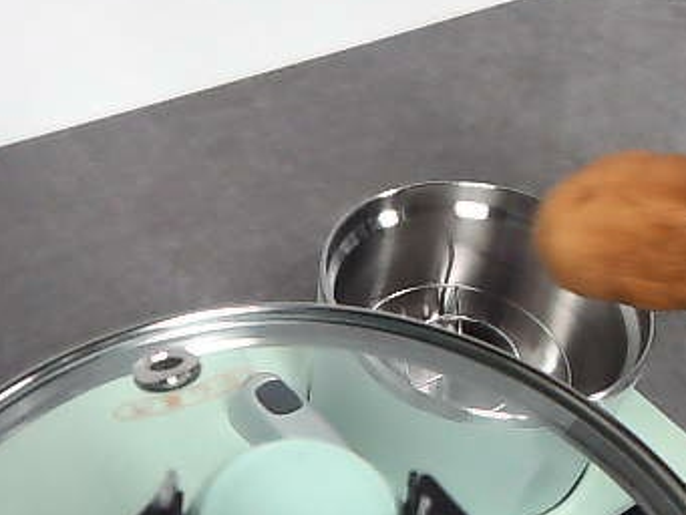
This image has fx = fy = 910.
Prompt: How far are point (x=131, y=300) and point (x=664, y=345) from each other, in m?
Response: ~0.36 meters

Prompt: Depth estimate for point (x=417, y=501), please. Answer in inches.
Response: 4 inches from the camera.

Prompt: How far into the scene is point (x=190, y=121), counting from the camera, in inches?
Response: It's roughly 30 inches from the lens.

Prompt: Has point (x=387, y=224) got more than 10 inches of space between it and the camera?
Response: Yes.

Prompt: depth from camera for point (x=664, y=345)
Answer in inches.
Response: It's roughly 25 inches from the lens.

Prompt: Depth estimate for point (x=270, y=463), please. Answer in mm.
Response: That's 112 millimeters.

